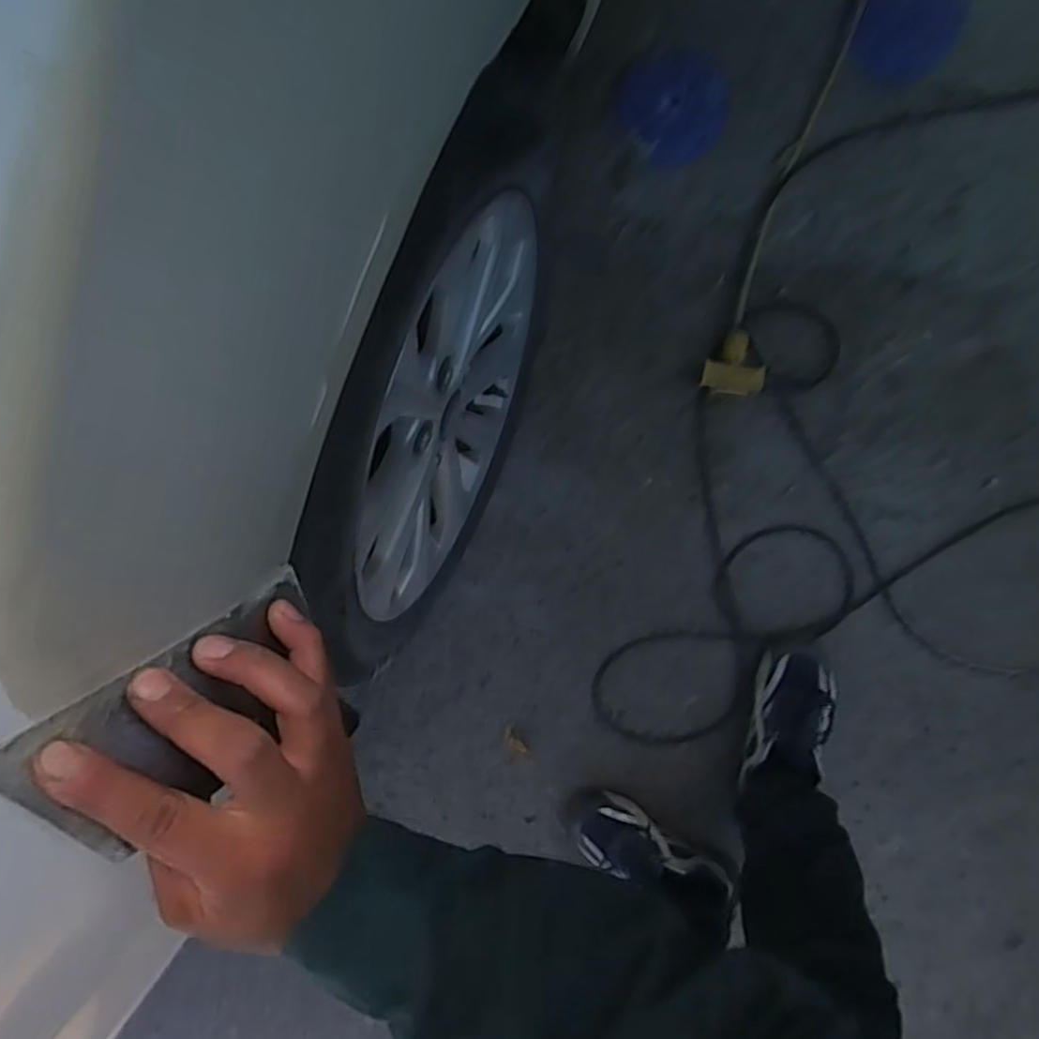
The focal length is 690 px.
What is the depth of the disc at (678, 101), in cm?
91.2
